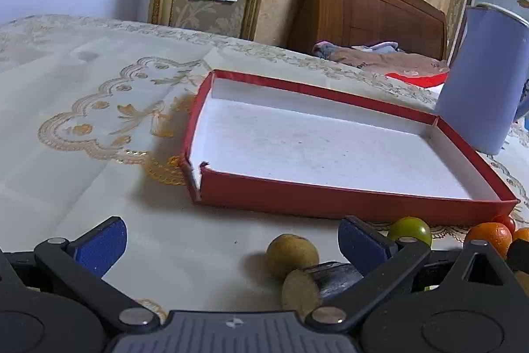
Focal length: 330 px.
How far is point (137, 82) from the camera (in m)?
0.389
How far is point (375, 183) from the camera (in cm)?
28.3
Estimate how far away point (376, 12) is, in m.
1.498
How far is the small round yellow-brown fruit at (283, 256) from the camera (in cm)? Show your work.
Physical size ≈ 2.8 cm
Edges: (266, 264), (312, 243)
Apparent size = √((312 - 266)² + (264 - 243)²) = 51 px
Depth = focal length × physical size / apparent size = 330 × 2.8 / 51 = 18.1 cm
